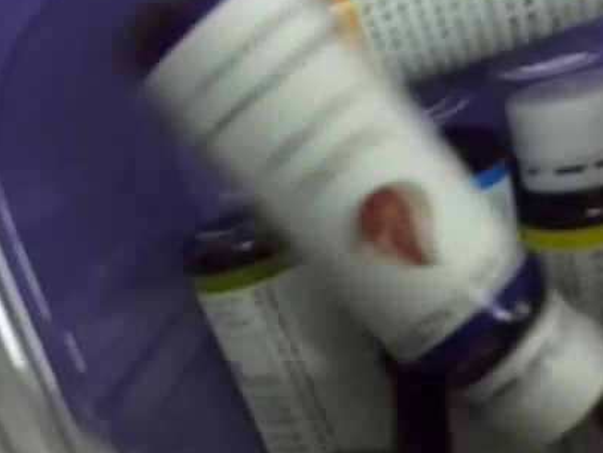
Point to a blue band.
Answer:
[353, 182]

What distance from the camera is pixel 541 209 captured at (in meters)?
0.15

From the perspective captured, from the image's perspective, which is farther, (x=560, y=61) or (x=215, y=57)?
(x=560, y=61)

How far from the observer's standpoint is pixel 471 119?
165 millimetres

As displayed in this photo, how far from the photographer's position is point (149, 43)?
139 millimetres

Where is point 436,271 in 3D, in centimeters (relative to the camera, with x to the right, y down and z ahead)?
(1.7, 0.6, 13.7)

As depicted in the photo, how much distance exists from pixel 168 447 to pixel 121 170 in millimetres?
51

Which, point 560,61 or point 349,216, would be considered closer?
point 349,216

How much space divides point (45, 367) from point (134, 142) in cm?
4.4

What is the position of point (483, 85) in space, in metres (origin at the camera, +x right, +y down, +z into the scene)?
(0.027, -0.021, 0.163)

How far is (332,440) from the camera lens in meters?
0.16

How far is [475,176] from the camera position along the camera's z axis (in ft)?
0.49

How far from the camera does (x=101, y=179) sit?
0.19 metres

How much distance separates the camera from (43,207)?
0.19 meters

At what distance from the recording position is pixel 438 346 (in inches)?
5.56

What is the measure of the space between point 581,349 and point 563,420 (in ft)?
0.03

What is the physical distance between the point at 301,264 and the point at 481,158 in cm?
3.0
